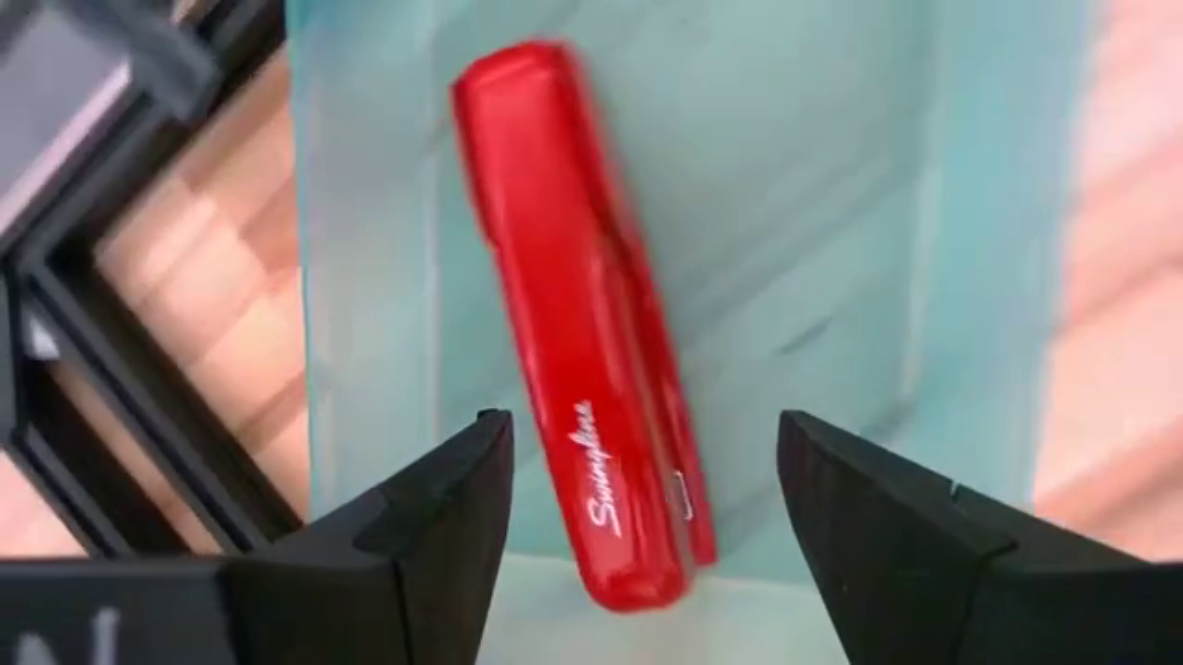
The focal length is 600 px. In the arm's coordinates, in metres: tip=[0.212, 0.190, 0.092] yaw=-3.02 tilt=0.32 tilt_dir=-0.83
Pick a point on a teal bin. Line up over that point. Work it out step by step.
Teal bin: pixel (840, 132)
Going straight down, the gripper lands at: (681, 370)
Gap right in the picture ≈ 0.050 m
Gap up in the picture ≈ 0.079 m
Picture right, in the arm's axes = (cos(yaw), sin(yaw)) = (cos(-3.02), sin(-3.02)) = (-0.993, -0.121)
Picture up, in the arm's axes = (-sin(yaw), cos(yaw)) = (0.121, -0.993)
Move = gap right × picture right + gap up × picture up = 0.050 × (-0.993, -0.121) + 0.079 × (0.121, -0.993) = (-0.040, -0.084) m
Goal = tip + move = (0.212, 0.190) + (-0.040, -0.084) = (0.172, 0.106) m
Length of the move = √((-0.040)² + (-0.084)²) = 0.093 m
Lined up to begin with (within 0.02 m)? 0.093 ≥ 0.02, so no
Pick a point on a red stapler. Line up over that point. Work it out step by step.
Red stapler: pixel (561, 228)
Going straight down, the gripper lands at: (681, 370)
Gap right in the picture ≈ -0.031 m
Gap up in the picture ≈ 0.044 m
Picture right, in the arm's axes = (cos(yaw), sin(yaw)) = (cos(-3.02), sin(-3.02)) = (-0.993, -0.121)
Picture up, in the arm's axes = (-sin(yaw), cos(yaw)) = (0.121, -0.993)
Move = gap right × picture right + gap up × picture up = -0.031 × (-0.993, -0.121) + 0.044 × (0.121, -0.993) = (0.036, -0.040) m
Goal = tip + move = (0.212, 0.190) + (0.036, -0.040) = (0.248, 0.150) m
Length of the move = √(0.036² + (-0.040)²) = 0.054 m
Lined up to begin with (within 0.02 m)? 0.054 ≥ 0.02, so no
